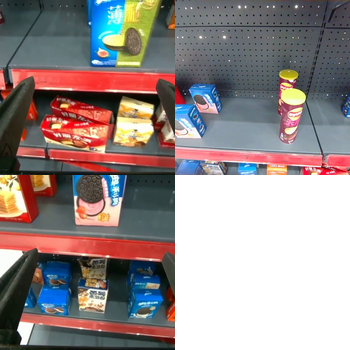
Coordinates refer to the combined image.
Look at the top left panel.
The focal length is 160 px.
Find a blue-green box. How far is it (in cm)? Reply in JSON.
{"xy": [122, 31], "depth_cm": 25.4}
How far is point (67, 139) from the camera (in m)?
0.569
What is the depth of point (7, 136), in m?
0.078
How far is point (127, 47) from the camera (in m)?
0.273
